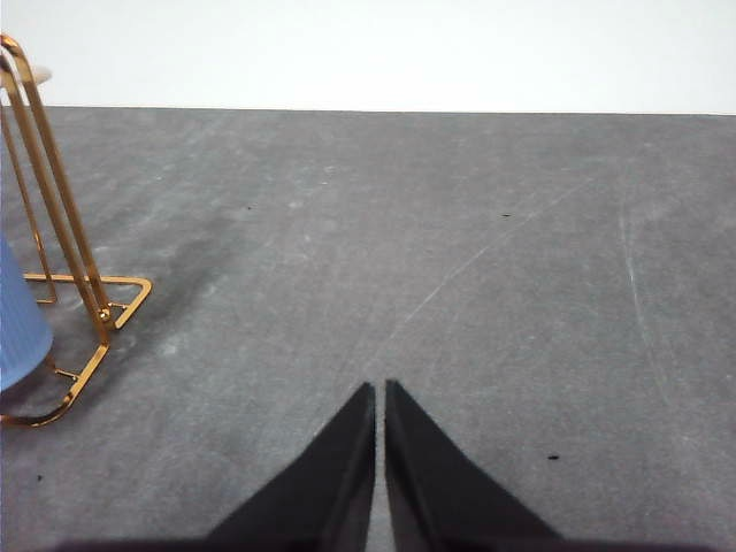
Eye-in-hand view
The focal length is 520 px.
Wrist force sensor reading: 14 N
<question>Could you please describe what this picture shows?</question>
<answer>A robot's dark gripper points out over a mostly empty grey surface, with a gold wire stand and a light blue ridged object partly in view on the left and a white background behind.</answer>
<question>What's the camera depth reading for the cupholder located at [52, 219] (inches)? Leave out the unit.</question>
<answer>10.4</answer>
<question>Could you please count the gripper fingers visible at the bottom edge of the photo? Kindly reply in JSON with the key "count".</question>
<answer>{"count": 2}</answer>
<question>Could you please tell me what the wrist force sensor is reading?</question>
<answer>The wrist force sensor is reading 14 N.</answer>
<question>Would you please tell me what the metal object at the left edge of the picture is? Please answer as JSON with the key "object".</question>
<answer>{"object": "gold wire stand"}</answer>
